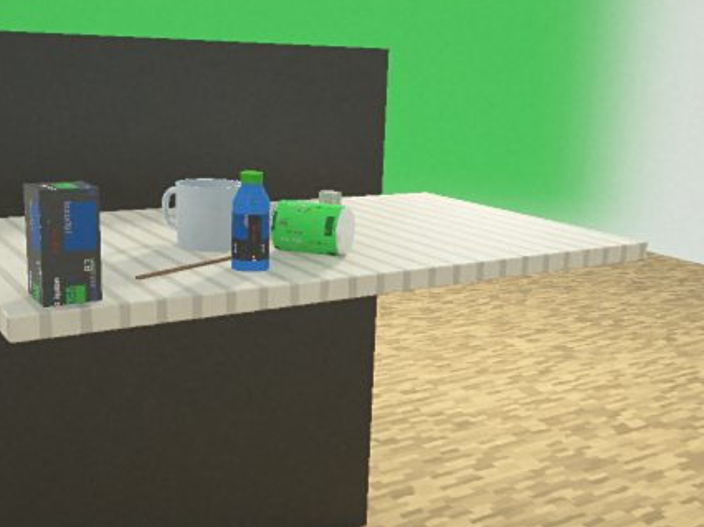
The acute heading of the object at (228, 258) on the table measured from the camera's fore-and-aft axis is 36 degrees.
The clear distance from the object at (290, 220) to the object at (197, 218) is 5 centimeters.
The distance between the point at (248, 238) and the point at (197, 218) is 14 centimeters.
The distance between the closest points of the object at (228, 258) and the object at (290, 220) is 2 centimeters.
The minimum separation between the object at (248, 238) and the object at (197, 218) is 8 centimeters.
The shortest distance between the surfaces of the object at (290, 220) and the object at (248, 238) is 7 centimeters.
